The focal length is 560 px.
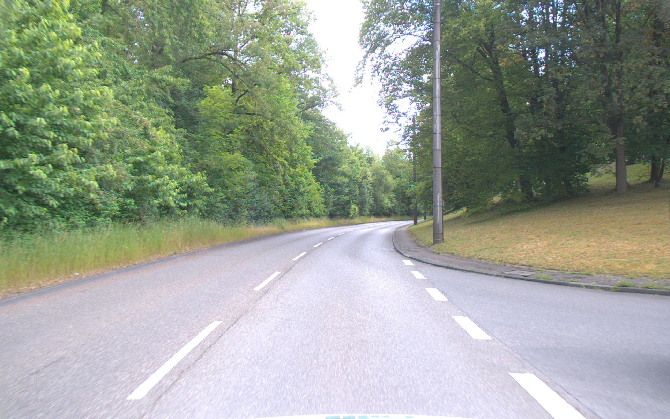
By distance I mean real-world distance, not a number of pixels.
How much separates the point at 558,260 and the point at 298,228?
90.9 ft

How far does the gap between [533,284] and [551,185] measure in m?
21.4

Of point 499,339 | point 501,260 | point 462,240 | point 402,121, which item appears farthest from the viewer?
point 402,121

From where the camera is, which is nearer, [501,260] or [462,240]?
[501,260]

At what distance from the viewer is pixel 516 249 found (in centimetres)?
1607

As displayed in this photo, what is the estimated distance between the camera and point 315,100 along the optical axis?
60.9 metres

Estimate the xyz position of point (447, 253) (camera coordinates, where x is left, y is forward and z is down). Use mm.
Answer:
(-3453, 18223, 1465)

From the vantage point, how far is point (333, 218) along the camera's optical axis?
65.8 metres

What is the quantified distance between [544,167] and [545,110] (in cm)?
266

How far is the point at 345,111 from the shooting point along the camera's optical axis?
6243 centimetres

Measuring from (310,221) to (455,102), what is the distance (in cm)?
2328

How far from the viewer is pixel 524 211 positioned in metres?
27.7

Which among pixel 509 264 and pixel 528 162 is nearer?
pixel 509 264

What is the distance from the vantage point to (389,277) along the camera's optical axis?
1289 cm

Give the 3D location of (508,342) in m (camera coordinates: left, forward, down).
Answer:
(-2.03, 6.79, 1.57)

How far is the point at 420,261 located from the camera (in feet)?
56.0

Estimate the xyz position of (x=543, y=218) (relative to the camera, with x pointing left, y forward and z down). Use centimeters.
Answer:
(-790, 2188, 46)

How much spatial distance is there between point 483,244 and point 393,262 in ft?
10.7

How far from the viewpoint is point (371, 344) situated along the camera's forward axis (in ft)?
21.1

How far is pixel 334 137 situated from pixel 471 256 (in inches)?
1911

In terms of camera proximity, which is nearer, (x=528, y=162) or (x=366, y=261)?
(x=366, y=261)

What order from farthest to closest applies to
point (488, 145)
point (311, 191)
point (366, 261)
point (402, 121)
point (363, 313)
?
point (311, 191) > point (402, 121) > point (488, 145) > point (366, 261) > point (363, 313)

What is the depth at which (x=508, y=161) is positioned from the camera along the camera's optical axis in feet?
90.5
